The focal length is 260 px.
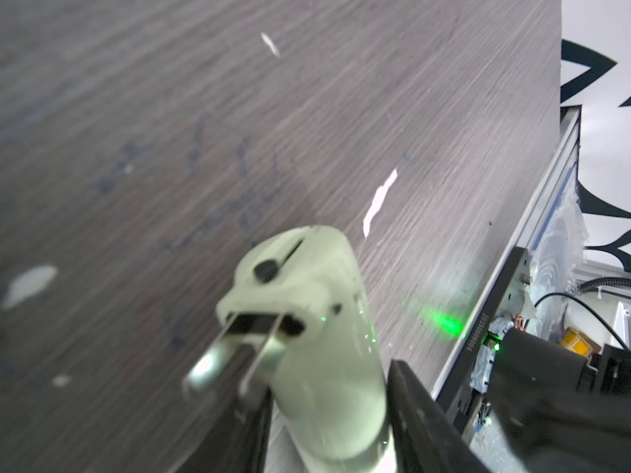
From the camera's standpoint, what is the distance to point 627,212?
0.368 metres

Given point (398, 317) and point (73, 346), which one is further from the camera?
point (398, 317)

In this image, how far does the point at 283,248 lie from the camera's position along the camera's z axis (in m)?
0.082

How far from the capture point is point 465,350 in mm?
211

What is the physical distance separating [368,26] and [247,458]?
13.6 centimetres

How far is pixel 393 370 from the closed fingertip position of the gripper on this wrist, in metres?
0.024

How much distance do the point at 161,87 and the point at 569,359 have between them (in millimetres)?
276

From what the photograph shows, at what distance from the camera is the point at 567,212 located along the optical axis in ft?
1.140

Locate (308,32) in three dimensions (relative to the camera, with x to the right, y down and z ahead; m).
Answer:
(-0.002, -0.062, 0.084)

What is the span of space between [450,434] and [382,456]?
33 millimetres

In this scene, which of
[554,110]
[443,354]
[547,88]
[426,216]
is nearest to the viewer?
[426,216]

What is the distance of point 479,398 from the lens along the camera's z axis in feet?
0.699

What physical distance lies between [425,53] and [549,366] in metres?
0.214

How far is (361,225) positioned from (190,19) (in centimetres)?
8.6

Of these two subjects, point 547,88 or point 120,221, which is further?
point 547,88

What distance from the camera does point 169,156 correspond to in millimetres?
68

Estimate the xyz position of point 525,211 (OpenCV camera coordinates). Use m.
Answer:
(0.215, -0.024, 0.260)

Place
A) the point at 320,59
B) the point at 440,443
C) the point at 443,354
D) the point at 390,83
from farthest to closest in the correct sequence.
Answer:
the point at 443,354
the point at 390,83
the point at 320,59
the point at 440,443

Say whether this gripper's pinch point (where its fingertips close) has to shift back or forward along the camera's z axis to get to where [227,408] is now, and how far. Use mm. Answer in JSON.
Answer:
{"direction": "back", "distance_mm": 25}

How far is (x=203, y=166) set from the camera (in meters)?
0.073

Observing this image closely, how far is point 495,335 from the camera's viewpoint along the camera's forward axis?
0.213 metres

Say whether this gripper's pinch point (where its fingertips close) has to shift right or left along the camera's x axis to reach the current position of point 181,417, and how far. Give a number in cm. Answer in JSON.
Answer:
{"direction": "left", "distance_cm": 4.5}

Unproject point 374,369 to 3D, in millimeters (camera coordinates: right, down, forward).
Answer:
(18, 38, 81)

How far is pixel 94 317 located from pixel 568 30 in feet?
1.557

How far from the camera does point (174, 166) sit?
0.069m

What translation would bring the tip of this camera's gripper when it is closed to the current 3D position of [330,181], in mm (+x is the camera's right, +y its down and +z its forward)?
(2, -67, 4)

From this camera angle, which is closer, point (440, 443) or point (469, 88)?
point (440, 443)
